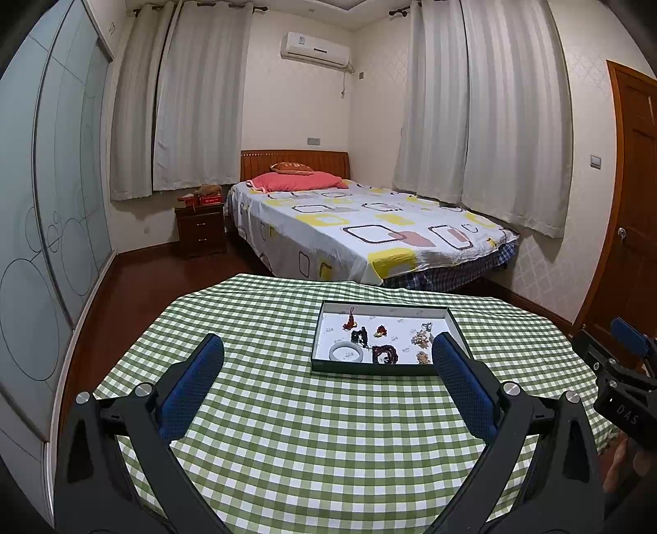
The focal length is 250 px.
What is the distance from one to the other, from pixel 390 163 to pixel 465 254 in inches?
66.51

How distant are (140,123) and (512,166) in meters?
3.013

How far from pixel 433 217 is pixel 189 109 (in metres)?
2.266

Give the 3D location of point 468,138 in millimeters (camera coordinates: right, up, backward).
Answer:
(1093, 990, -1575)

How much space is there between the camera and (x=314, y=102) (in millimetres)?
2502

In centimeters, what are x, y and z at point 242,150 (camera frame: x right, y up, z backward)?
(-89.2, 118.5, -231.3)

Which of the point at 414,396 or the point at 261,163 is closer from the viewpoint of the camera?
the point at 414,396

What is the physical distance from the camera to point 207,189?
202.8 cm

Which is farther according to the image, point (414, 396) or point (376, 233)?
point (376, 233)

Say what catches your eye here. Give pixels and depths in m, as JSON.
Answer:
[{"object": "bench", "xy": [288, 431], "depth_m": 0.319}]

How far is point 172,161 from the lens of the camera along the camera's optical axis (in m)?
1.853

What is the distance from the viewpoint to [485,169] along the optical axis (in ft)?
4.977

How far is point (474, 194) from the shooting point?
65.72 inches

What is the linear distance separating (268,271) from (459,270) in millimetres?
1341

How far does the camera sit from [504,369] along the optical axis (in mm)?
417

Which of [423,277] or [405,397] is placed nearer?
[405,397]

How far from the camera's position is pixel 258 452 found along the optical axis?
27.8 cm

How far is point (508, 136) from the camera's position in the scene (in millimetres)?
1261
